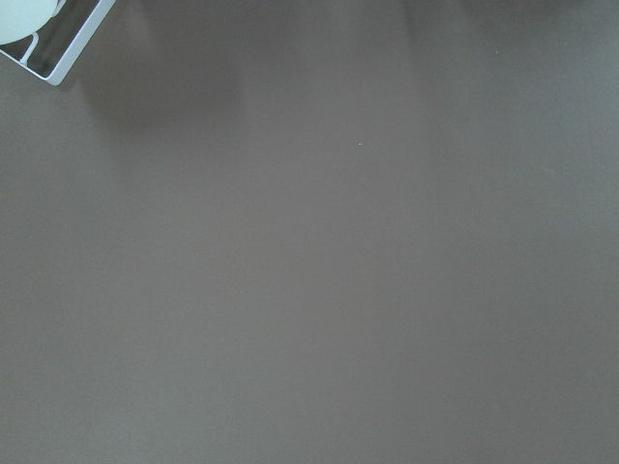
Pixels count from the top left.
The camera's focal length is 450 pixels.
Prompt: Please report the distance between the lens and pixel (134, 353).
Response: Somewhere near 13.4 in.

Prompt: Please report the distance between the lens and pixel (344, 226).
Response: Somewhere near 13.6 in.

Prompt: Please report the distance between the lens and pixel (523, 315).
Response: Somewhere near 13.6 in.

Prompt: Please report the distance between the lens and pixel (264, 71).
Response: Somewhere near 13.6 in.

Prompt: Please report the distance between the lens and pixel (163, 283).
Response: Somewhere near 13.5 in.

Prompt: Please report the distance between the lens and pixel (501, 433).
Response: Somewhere near 13.6 in.

